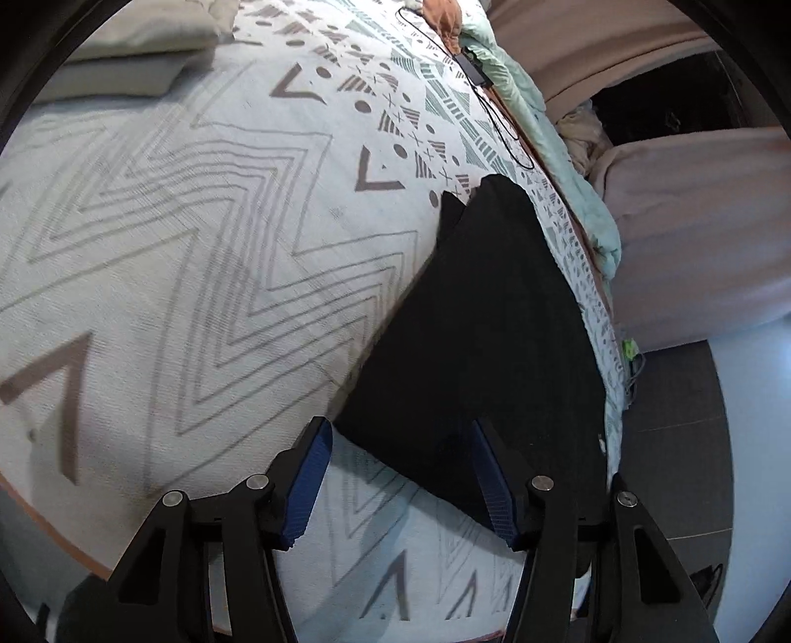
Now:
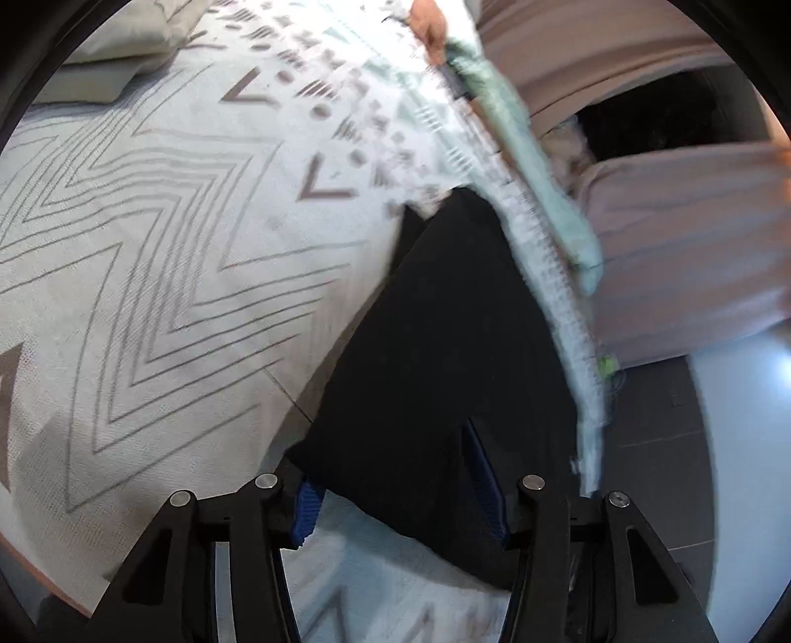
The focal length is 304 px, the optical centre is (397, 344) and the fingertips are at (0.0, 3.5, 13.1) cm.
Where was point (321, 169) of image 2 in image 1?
[370, 161]
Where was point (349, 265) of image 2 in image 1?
[403, 253]
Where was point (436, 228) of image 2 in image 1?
[470, 216]
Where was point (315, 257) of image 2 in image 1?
[375, 245]
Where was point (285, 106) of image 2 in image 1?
[329, 101]
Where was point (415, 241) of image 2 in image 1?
[453, 228]
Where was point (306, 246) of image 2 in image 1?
[366, 234]
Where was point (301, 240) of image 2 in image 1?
[361, 229]
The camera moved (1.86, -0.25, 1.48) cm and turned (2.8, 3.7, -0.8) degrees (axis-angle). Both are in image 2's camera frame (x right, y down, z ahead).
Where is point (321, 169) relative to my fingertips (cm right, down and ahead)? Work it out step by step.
Same point in image 1: (370, 161)
Lens distortion: too large to triangulate
Depth by eye: about 15.5 cm
Right of the camera: about -4.5 cm
Down from the camera: about -10.4 cm
From the fingertips = (right, down, depth) - fingertips = (-4.5, -10.4, 15.5) - (0.0, 3.5, 13.1) = (-4.5, -13.9, 2.4) cm
Between the fingers? no
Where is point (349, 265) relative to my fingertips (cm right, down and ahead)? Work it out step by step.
Same point in image 1: (403, 253)
Lens distortion: small
Corrected for the turn = (403, 253) rotated by (-2.8, -3.7, 0.8) degrees = (385, 269)
Parallax in x = 385 - 349 = 36 px
Pixels from centre = 385 - 397 = -12 px
Depth = (focal length * move right - pixels from centre * move ahead) / parallax = (304 * 1.86 - (-12) * 1.48) / 36 = (565.44 - (-17.76)) / 36 = 583.2 / 36 = 16.2 cm
Right of the camera = (x - centre x) * depth / focal length = (349 - 397) * 16.2 / 304 = -2.6 cm
Down from the camera = (y - centre y) * depth / focal length = (265 - 344) * 16.2 / 304 = -4.2 cm
From the fingertips = (right, down, depth) - fingertips = (-2.6, -4.2, 16.2) - (0.0, 3.5, 13.1) = (-2.6, -7.7, 3.1) cm
Between the fingers? no
